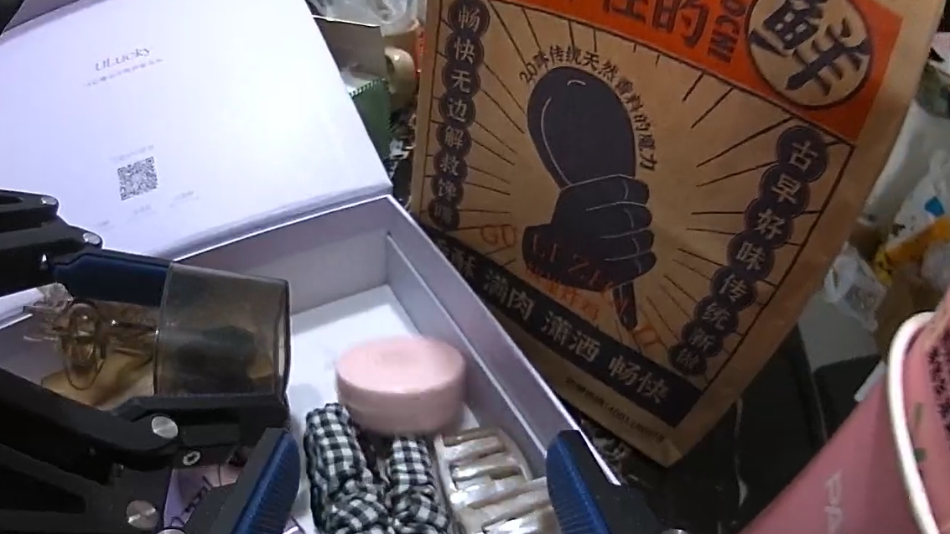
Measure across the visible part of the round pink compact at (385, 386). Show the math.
Physical size ≈ 4.8 cm
Edge pixels: (336, 386), (466, 386)
Size in the image = 466 − 336 = 130 px
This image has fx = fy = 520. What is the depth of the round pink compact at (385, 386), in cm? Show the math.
Depth = focal length × physical size / size in the image = 520 × 4.8 / 130 = 19.2 cm
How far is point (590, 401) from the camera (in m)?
0.21
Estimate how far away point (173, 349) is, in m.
0.15
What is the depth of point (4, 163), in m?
0.19
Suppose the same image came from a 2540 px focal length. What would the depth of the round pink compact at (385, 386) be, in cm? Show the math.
Depth = focal length × physical size / size in the image = 2540 × 4.8 / 130 = 93.8 cm
